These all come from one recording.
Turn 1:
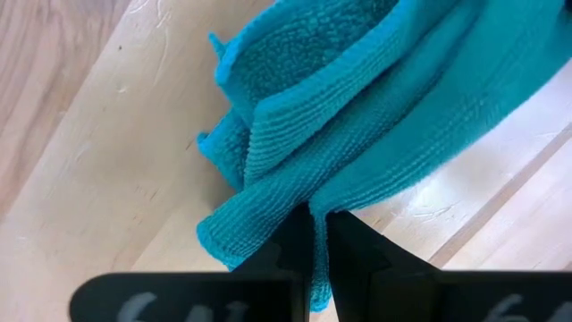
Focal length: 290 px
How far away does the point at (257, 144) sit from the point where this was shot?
about 4 in
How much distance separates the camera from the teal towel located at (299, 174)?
about 4 in
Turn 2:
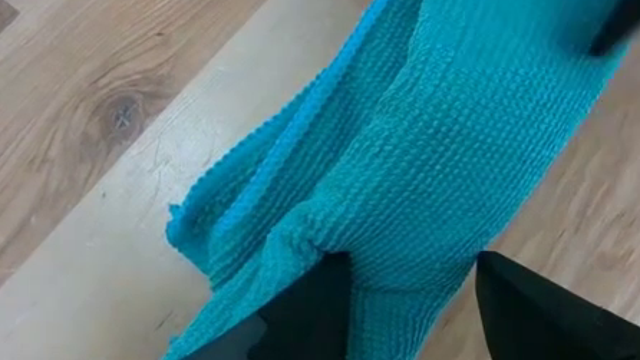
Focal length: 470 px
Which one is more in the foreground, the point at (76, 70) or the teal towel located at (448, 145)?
the teal towel located at (448, 145)
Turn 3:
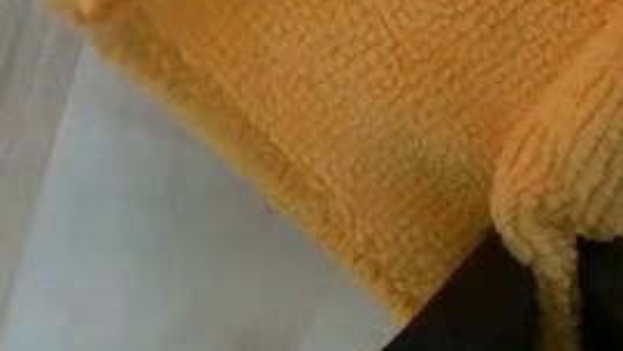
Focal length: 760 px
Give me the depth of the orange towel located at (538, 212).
about 4 in
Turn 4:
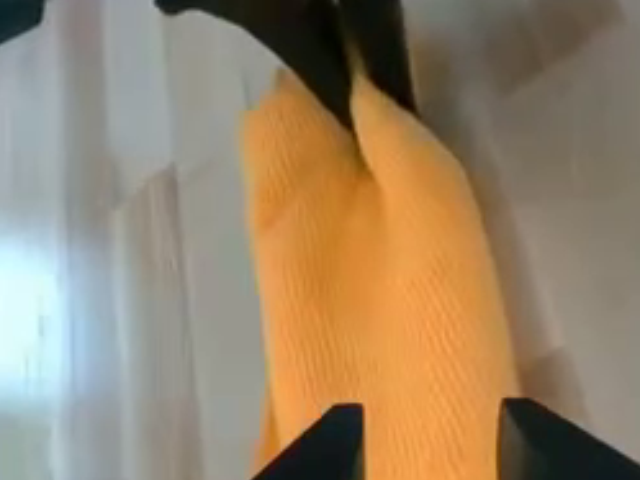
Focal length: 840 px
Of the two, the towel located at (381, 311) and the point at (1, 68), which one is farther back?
the point at (1, 68)
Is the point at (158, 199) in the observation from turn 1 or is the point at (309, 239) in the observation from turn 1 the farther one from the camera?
the point at (158, 199) in the observation from turn 1
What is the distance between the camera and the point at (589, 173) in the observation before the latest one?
about 3 in
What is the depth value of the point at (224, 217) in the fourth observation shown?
about 12 in
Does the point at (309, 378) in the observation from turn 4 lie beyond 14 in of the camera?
no
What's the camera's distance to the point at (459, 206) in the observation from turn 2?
about 4 in
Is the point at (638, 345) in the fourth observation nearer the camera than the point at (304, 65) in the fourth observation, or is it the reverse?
the point at (638, 345) in the fourth observation
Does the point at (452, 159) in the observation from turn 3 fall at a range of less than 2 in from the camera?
no
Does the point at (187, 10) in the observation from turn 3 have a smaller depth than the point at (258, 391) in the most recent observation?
yes
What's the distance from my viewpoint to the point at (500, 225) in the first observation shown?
about 8 in
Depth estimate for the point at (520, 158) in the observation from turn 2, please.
about 4 in
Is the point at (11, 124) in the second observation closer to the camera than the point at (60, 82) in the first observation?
no
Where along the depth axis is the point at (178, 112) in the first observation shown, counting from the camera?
about 4 in
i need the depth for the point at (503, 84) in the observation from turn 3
about 4 in
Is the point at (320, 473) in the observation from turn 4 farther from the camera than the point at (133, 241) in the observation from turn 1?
no
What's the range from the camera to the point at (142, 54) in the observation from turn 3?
about 4 in
